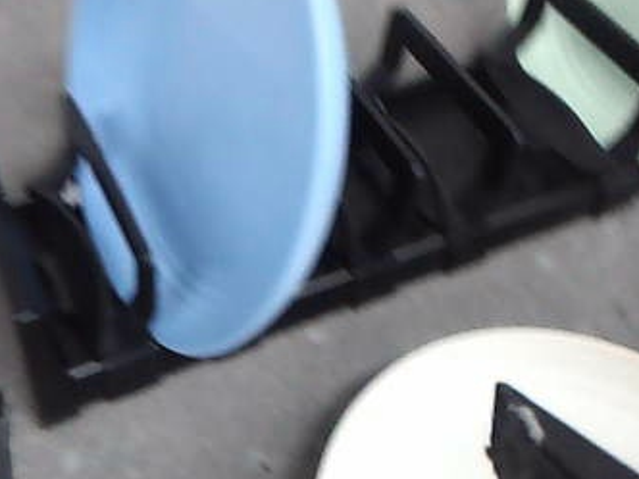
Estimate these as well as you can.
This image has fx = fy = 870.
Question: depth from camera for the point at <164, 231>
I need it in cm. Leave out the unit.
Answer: 39.8

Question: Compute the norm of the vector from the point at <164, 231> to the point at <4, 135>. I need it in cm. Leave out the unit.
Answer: 13.9

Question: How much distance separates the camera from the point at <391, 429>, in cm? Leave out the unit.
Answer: 37.0

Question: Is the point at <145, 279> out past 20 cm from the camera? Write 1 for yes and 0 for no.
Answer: 1

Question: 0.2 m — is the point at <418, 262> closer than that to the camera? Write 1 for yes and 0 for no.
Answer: 0

